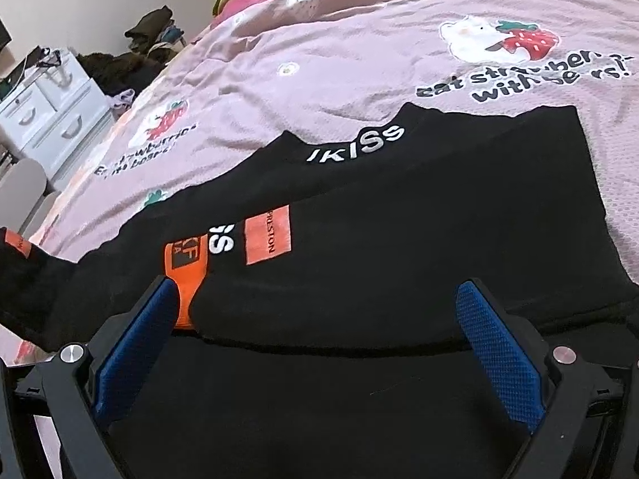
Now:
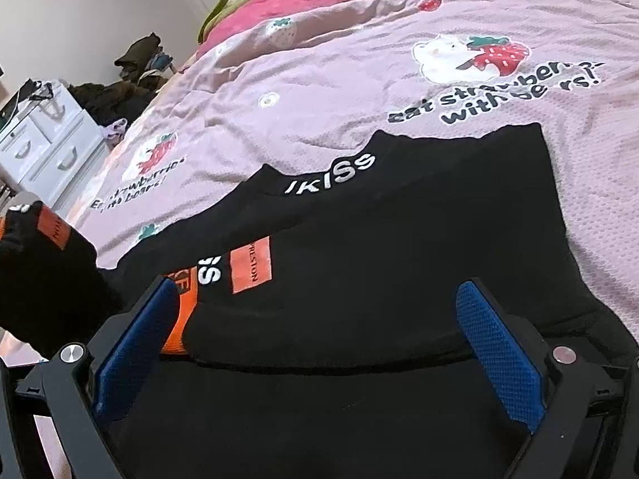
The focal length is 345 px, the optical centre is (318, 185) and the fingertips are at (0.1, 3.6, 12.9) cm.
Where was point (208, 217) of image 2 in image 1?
[221, 184]
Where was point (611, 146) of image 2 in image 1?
out of view
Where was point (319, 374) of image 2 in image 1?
[341, 356]
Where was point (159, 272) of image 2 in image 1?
[165, 241]
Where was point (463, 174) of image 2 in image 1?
[496, 151]
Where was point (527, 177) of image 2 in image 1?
[563, 158]
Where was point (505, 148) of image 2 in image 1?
[542, 127]
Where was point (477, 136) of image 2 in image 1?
[510, 114]
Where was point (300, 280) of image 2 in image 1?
[320, 254]
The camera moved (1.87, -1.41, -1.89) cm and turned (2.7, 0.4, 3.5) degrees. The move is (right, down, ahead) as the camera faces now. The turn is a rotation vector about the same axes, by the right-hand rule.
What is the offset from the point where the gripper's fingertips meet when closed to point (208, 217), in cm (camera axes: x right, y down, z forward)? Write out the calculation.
In image 1: (221, 184)
Lens distortion: too large to triangulate
Depth by eye ≈ 36.4 cm
Right of the camera ≈ -12.1 cm
Down from the camera ≈ 3.5 cm
Offset = (right, down, depth) − fingertips = (-12.1, 3.5, 36.4) − (0.1, 3.6, 12.9) = (-12.2, -0.1, 23.5) cm
If I closed now, would that point be between the fingertips? no
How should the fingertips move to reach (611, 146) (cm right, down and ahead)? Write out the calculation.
In image 1: out of view, so can't triangulate
Depth by eye ≈ 20.5 cm
Right of the camera ≈ 24.0 cm
Down from the camera ≈ -3.2 cm
Offset = (right, down, depth) − fingertips = (24.0, -3.2, 20.5) − (0.1, 3.6, 12.9) = (23.9, -6.8, 7.6) cm
If I closed now, would that point be between the fingertips? no
